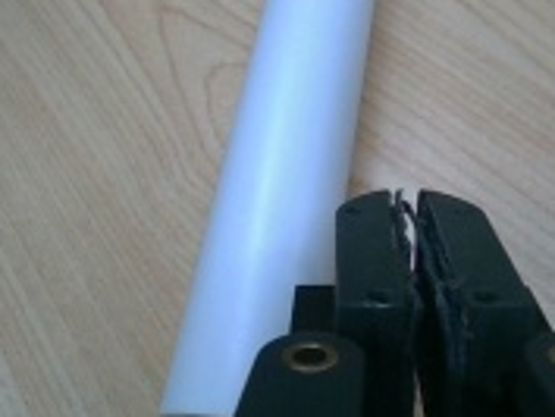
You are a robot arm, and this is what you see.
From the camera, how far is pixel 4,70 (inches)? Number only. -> 7.5
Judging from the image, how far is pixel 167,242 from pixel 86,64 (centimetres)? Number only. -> 6.2
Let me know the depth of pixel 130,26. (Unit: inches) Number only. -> 7.3
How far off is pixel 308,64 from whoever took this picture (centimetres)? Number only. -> 13.9
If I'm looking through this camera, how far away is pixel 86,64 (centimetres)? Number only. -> 18.4
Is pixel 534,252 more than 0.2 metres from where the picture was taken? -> No.
